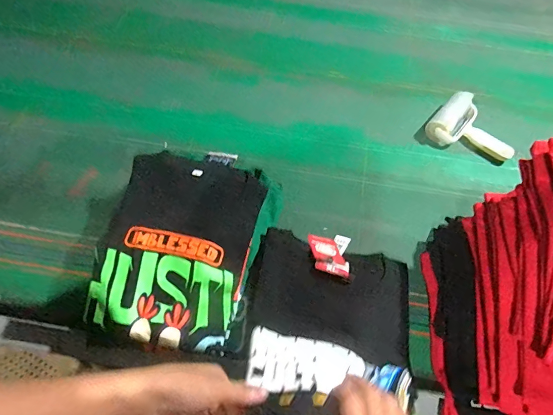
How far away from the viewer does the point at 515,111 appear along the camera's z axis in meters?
0.849

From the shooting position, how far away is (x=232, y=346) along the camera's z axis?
0.519m

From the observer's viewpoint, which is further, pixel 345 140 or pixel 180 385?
pixel 345 140

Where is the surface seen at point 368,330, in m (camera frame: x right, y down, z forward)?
(0.128, 0.171, 0.533)

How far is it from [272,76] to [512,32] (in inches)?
25.69

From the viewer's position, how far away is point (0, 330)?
0.592 meters

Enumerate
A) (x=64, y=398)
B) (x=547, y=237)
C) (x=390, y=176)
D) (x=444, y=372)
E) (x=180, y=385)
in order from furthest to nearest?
1. (x=390, y=176)
2. (x=444, y=372)
3. (x=547, y=237)
4. (x=180, y=385)
5. (x=64, y=398)

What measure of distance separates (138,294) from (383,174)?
49.7 cm

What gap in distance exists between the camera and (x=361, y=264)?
1.919 ft

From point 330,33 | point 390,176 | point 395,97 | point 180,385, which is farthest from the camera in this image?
point 330,33

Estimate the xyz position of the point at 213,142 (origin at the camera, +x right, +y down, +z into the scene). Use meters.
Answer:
(-0.124, -0.128, 0.752)

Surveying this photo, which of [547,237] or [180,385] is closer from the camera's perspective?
[180,385]

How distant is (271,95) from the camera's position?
2.739ft

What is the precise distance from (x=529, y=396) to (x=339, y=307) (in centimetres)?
23.8

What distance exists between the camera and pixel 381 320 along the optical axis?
546mm

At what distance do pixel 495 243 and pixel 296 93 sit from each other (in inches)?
19.91

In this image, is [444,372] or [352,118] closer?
[444,372]

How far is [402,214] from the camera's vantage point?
719mm

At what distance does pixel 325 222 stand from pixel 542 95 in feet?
2.016

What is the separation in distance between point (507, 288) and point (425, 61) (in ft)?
2.076

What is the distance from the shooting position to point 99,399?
36.0cm

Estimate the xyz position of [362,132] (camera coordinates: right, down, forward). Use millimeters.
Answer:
(181, -158, 807)

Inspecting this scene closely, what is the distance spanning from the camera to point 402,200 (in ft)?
2.410
